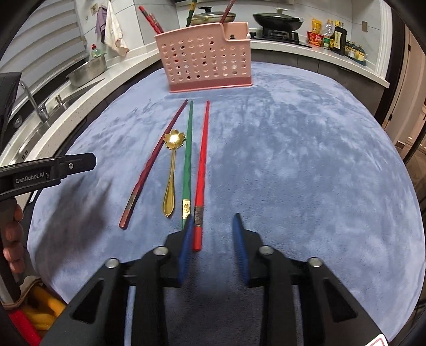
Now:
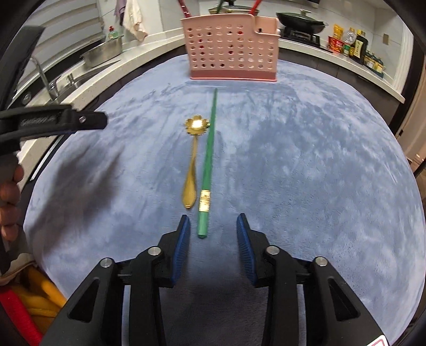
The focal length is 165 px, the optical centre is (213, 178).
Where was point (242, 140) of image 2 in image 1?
[216, 149]
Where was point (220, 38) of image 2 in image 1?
[193, 50]
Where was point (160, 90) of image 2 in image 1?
[141, 107]
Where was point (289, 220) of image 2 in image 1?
[262, 220]
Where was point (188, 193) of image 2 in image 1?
[167, 203]
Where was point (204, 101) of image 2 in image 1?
[181, 114]
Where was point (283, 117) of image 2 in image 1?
[257, 120]
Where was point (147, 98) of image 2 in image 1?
[130, 116]
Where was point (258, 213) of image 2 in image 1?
[232, 216]
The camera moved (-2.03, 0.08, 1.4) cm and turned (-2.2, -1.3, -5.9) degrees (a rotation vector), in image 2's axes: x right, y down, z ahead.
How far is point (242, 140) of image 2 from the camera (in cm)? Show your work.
In image 1: (216, 149)
Lens distortion: small
Without the rotation = (216, 149) rotated by (2.2, 1.3, 5.9) degrees = (223, 143)
Shift in x = 223 - 242 = -19 px
Pixels from centre = 223 - 213 = 10 px
Depth = (focal length × move right - pixels from centre × move ahead) / shift = (165 × (-2.03) - 10 × 1.4) / (-19) = (-334.95 - 14) / (-19) = -348.95 / (-19) = 18.4 cm
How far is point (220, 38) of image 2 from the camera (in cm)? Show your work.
In image 1: (193, 50)
Lens distortion: too large to triangulate
Depth ≈ 22.1 cm
